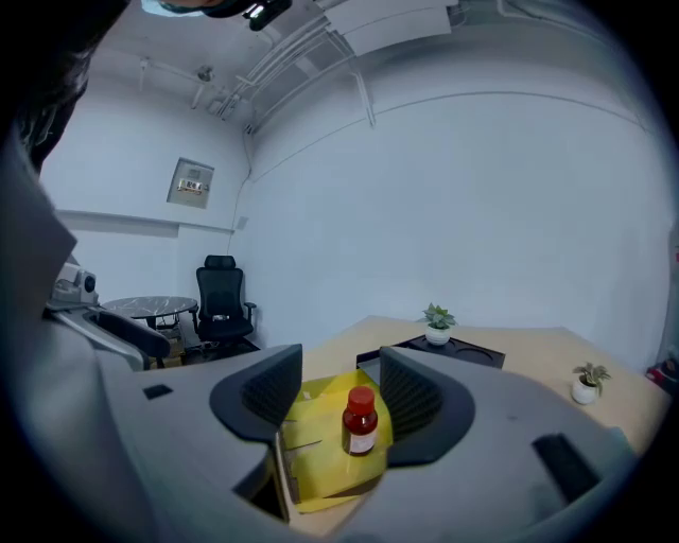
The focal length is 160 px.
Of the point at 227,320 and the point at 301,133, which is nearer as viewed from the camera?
the point at 301,133

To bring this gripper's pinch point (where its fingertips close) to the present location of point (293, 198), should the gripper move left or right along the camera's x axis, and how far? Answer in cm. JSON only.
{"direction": "left", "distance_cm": 39.9}

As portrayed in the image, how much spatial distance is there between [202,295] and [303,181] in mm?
1560

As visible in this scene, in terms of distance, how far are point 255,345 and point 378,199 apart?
1.981 m

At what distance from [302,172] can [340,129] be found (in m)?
0.477

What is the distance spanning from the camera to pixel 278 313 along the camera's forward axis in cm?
139.3

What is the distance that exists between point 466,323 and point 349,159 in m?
1.232

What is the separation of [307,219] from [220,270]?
124.7 centimetres

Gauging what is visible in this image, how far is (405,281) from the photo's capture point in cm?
80.2

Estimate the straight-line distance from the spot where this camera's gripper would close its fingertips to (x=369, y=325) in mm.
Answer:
661

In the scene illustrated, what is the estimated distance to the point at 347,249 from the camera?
1003mm

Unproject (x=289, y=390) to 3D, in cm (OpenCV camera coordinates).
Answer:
(-2.8, 6.8, 7.5)

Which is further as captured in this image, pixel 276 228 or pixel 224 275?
pixel 224 275

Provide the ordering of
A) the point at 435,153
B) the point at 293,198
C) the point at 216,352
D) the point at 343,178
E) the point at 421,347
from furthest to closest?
the point at 216,352 > the point at 293,198 > the point at 343,178 > the point at 435,153 > the point at 421,347

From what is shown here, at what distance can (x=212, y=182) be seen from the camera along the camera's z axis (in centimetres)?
153.9

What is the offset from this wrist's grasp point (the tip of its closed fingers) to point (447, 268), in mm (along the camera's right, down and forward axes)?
(530, -53, 584)

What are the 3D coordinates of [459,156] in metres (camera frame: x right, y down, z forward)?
(0.643, -0.602, 0.627)

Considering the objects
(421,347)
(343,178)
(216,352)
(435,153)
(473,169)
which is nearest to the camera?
(421,347)

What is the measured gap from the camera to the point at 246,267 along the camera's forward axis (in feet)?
5.788

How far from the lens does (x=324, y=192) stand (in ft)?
3.673

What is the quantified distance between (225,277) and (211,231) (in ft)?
1.953

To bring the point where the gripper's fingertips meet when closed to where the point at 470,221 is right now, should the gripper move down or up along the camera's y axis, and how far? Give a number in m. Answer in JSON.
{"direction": "up", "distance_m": 0.283}

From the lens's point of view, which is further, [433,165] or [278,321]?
[278,321]

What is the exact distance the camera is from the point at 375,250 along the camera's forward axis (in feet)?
2.955

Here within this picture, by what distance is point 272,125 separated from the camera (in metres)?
1.637

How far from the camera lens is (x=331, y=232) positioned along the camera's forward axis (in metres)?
1.073

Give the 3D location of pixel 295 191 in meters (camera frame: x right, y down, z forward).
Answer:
(-0.387, -0.683, 1.300)
